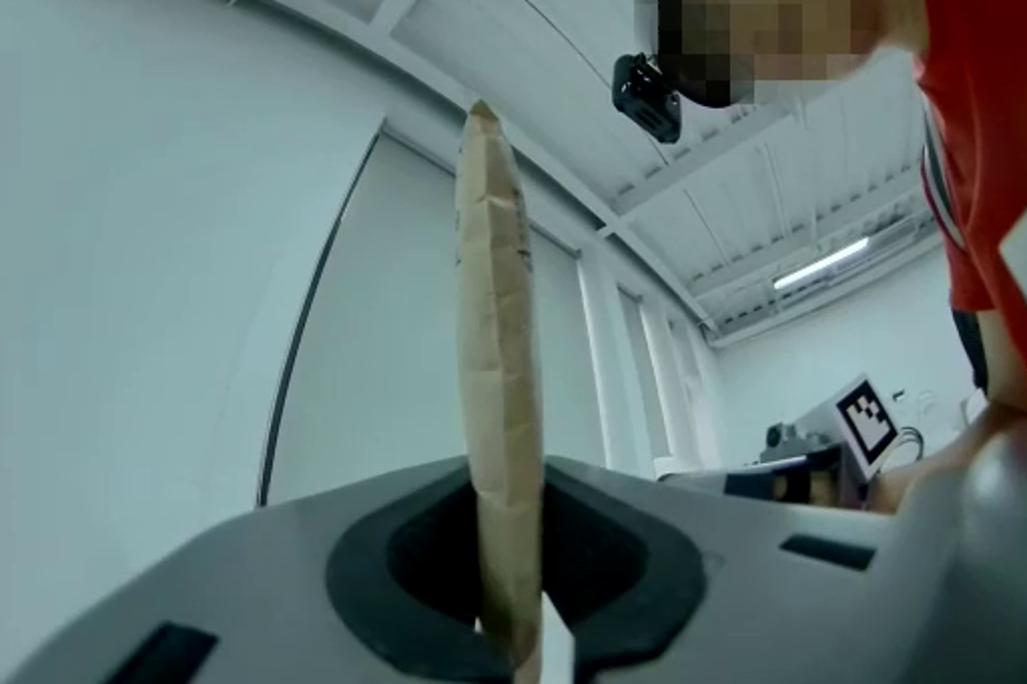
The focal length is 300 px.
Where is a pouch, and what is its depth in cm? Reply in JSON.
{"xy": [498, 376], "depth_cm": 8.1}
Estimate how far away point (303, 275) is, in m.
0.683
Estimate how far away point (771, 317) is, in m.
3.381
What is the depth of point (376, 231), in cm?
107.6
